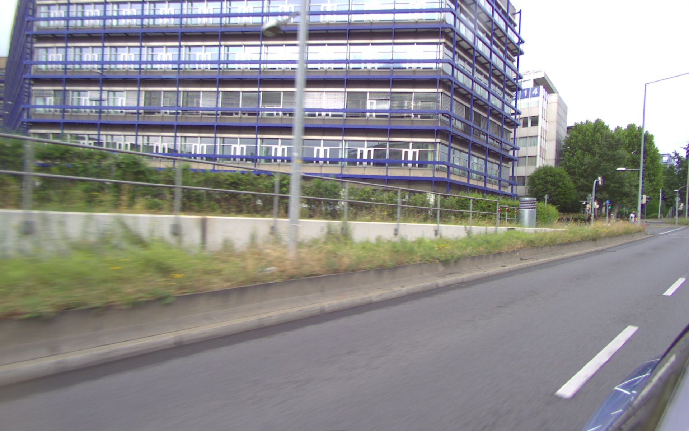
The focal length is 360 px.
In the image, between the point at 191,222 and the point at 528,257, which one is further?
the point at 528,257

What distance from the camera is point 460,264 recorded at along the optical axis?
350 inches

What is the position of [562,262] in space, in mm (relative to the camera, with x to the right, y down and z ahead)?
(7169, 1565, 11479)

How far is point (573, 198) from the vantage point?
54.4m

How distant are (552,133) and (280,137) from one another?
55245mm

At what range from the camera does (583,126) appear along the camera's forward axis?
62.7 metres

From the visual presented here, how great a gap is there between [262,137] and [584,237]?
23324 millimetres

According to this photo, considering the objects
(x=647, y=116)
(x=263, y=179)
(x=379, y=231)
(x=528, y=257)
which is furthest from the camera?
(x=647, y=116)

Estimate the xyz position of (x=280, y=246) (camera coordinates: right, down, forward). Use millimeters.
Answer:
(-1194, 681, 7214)

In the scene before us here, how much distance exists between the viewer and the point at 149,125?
31.3 meters

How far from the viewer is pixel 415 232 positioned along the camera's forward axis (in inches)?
426

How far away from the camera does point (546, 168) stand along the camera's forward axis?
182 ft

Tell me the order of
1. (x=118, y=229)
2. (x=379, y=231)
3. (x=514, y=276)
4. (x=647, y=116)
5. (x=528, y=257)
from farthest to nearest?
(x=647, y=116) > (x=528, y=257) > (x=379, y=231) > (x=514, y=276) > (x=118, y=229)

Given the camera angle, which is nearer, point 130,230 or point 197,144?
point 130,230

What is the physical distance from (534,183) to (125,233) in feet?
201

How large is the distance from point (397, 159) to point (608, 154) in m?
43.6

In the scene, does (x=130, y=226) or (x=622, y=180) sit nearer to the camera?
(x=130, y=226)

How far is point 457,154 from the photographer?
98.7 ft

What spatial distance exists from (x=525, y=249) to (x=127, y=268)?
36.2 ft

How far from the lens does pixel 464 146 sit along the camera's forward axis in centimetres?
3057

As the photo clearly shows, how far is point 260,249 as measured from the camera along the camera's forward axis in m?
6.55

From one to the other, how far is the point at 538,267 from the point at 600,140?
63.3 meters

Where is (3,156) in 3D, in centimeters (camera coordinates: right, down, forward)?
(-803, -127, 851)
